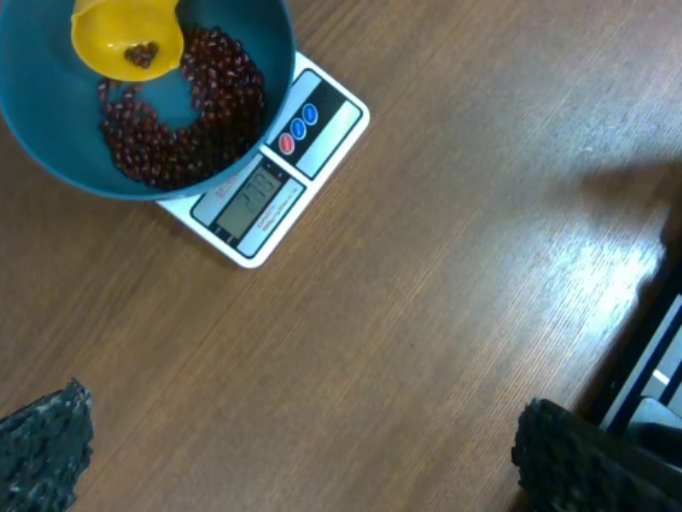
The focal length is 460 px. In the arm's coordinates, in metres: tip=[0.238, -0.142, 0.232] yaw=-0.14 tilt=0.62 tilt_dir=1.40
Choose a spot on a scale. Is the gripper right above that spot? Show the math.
Scale: at (243, 215)
Where the gripper would land: (302, 358)
Error right in the picture: about -0.044 m
Error up in the picture: about 0.101 m
Picture right, in the arm's axes = (cos(yaw), sin(yaw)) = (cos(-0.14), sin(-0.14)) = (0.990, -0.140)
Picture up, in the arm's axes = (-sin(yaw), cos(yaw)) = (0.140, 0.990)
Move = error right * picture right + error up * picture up = -0.044 * (0.990, -0.140) + 0.101 * (0.140, 0.990) = (-0.029, 0.106) m
Goal = tip + move = (0.238, -0.142) + (-0.029, 0.106) = (0.209, -0.036) m
Distance to move = sqrt((-0.029)^2 + 0.106^2) = 0.110 m
Lined up (within 0.02 m)? 0.110 >= 0.02, so no
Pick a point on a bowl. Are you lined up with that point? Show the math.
Bowl: at (44, 83)
Where the gripper would land: (302, 358)
Error right in the picture: about -0.164 m
Error up in the picture: about 0.171 m
Picture right, in the arm's axes = (cos(yaw), sin(yaw)) = (cos(-0.14), sin(-0.14)) = (0.990, -0.140)
Picture up, in the arm's axes = (-sin(yaw), cos(yaw)) = (0.140, 0.990)
Move = error right * picture right + error up * picture up = -0.164 * (0.990, -0.140) + 0.171 * (0.140, 0.990) = (-0.138, 0.192) m
Goal = tip + move = (0.238, -0.142) + (-0.138, 0.192) = (0.100, 0.050) m
Distance to move = sqrt((-0.138)^2 + 0.192^2) = 0.236 m
Lined up (within 0.02 m)? 0.236 >= 0.02, so no
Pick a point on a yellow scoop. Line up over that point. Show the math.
Yellow scoop: at (114, 23)
Where the gripper would land: (302, 358)
Error right in the picture: about -0.122 m
Error up in the picture: about 0.209 m
Picture right, in the arm's axes = (cos(yaw), sin(yaw)) = (cos(-0.14), sin(-0.14)) = (0.990, -0.140)
Picture up, in the arm's axes = (-sin(yaw), cos(yaw)) = (0.140, 0.990)
Move = error right * picture right + error up * picture up = -0.122 * (0.990, -0.140) + 0.209 * (0.140, 0.990) = (-0.092, 0.224) m
Goal = tip + move = (0.238, -0.142) + (-0.092, 0.224) = (0.146, 0.082) m
Distance to move = sqrt((-0.092)^2 + 0.224^2) = 0.242 m
Lined up already (within 0.02 m)? 0.242 >= 0.02, so no
